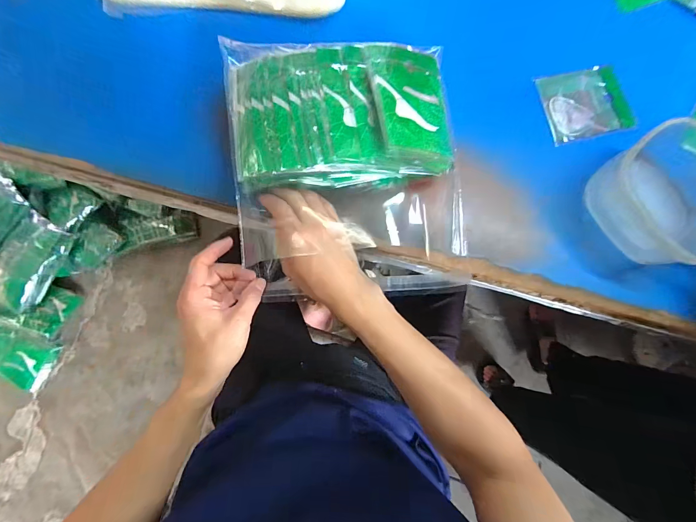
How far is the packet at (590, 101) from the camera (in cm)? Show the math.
Endpoints: (544, 112), (624, 94)
Real size ≈ 12.3 cm
Size in pixels = √((624 − 544)² + (112 − 94)²) = 82 px
Focal length ≈ 320 px
Distance = focal length × real size ÷ size in pixels = 320 × 12.3 ÷ 82 = 48.0 cm
